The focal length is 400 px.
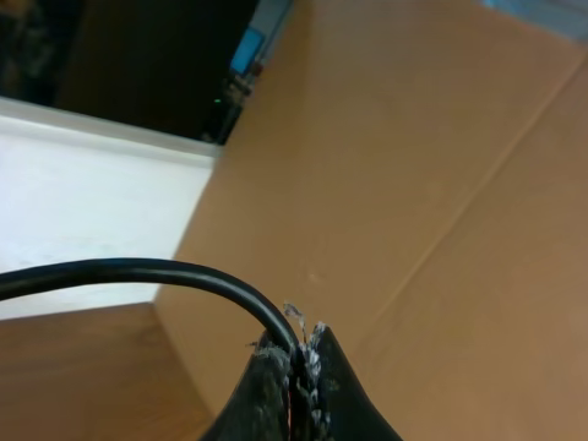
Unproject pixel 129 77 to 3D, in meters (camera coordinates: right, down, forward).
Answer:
(-0.277, -0.241, 0.663)

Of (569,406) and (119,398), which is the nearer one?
(569,406)

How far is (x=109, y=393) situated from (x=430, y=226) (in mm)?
588

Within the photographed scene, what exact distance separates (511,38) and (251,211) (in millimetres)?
442

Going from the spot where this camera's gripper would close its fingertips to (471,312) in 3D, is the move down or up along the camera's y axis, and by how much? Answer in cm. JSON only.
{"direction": "down", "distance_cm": 7.2}

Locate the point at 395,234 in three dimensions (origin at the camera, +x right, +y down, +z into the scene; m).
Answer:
(0.131, 0.018, 0.518)

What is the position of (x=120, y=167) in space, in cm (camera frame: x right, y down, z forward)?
(-27.7, -8.5, 63.0)

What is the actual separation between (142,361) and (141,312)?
0.127m

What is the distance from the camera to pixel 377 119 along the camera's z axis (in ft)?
1.759

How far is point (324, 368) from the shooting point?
0.072m

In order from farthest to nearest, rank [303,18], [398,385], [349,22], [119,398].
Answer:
[119,398] → [303,18] → [349,22] → [398,385]

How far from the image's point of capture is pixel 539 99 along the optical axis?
0.418 meters

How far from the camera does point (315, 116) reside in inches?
23.73

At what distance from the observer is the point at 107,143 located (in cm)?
59.2

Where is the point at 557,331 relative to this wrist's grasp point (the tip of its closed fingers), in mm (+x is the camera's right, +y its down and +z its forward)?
(269, 78, 307)

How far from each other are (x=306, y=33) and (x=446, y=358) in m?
0.504

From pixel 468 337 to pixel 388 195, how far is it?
196 mm

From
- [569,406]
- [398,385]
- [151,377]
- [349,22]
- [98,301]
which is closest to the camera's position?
[569,406]

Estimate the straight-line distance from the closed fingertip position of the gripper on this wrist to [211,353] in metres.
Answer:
0.708

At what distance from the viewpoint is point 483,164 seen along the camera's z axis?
45.1cm

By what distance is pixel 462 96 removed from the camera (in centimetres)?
46.7

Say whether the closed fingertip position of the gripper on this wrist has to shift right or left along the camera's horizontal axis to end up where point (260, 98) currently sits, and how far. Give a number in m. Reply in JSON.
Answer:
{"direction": "left", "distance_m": 0.057}

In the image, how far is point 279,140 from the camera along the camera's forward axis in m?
0.648

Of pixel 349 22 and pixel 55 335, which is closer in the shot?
pixel 349 22

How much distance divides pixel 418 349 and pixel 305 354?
1.510 feet

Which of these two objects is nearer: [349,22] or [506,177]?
[506,177]

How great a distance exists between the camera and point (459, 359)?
463 mm
